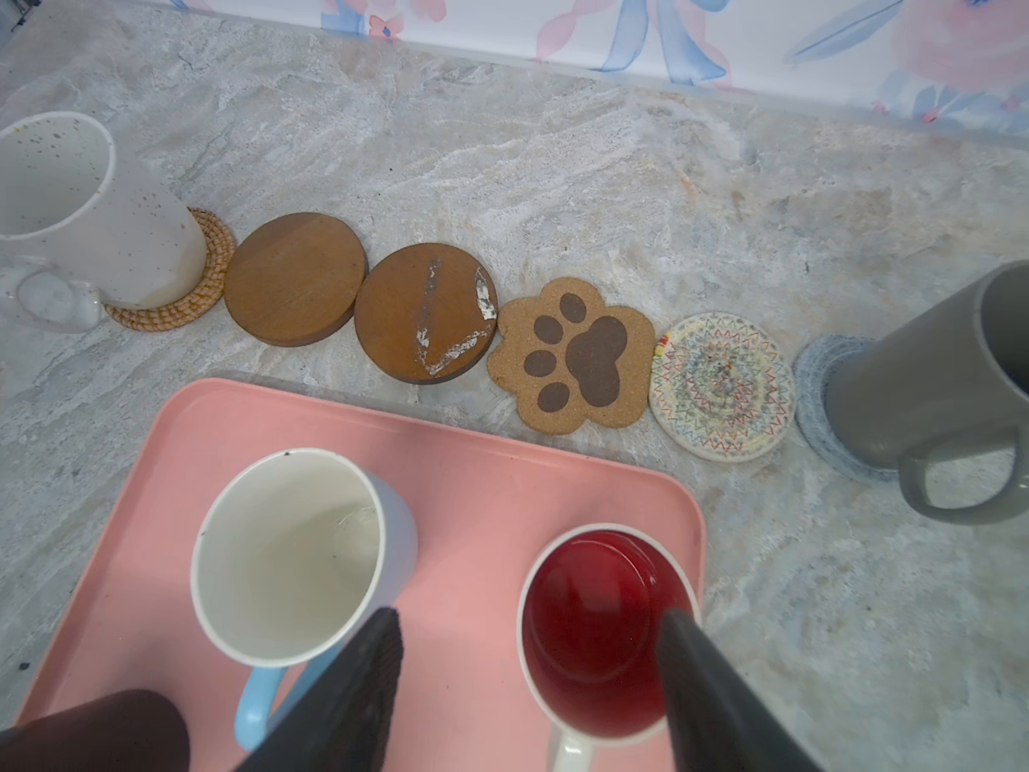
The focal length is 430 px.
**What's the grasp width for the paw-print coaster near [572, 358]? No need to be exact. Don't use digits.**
One hundred nineteen millimetres

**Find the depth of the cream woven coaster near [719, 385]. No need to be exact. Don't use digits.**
Three hundred twenty-two millimetres

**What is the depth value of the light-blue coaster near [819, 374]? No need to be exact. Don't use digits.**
Three hundred twenty-four millimetres

